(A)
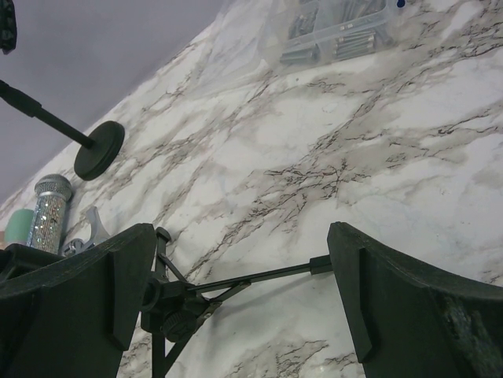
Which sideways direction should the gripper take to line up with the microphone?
left
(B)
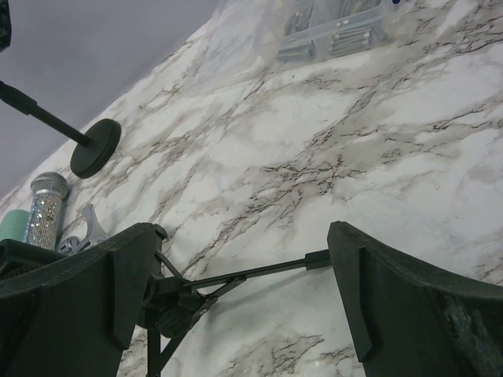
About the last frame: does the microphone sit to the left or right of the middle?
left
